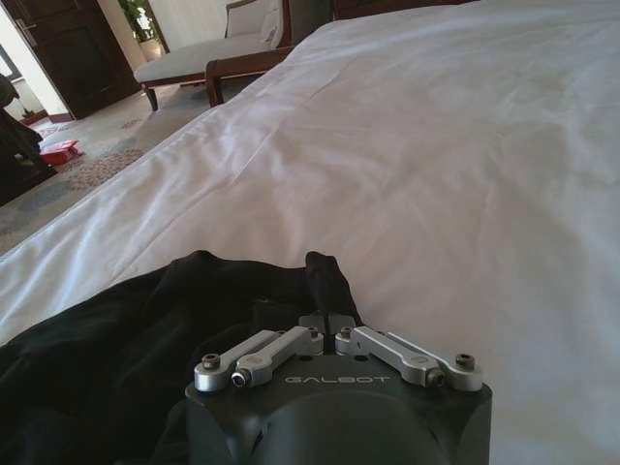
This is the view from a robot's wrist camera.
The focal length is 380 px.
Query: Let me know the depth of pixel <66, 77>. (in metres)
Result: 3.947 m
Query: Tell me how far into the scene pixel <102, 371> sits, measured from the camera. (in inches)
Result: 9.3 in
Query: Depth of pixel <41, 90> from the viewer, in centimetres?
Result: 405.0 cm
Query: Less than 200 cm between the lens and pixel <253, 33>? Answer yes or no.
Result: no
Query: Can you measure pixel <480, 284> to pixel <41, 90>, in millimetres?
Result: 5067 mm
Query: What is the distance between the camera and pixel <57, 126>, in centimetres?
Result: 408.4 cm
